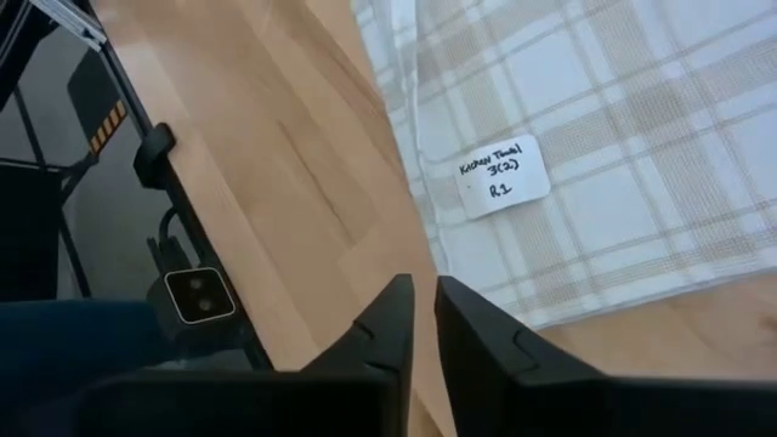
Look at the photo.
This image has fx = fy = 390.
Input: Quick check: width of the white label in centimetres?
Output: 4.7 centimetres
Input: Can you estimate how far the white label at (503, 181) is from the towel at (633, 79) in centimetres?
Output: 7.8 centimetres
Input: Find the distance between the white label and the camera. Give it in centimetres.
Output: 21.6 centimetres
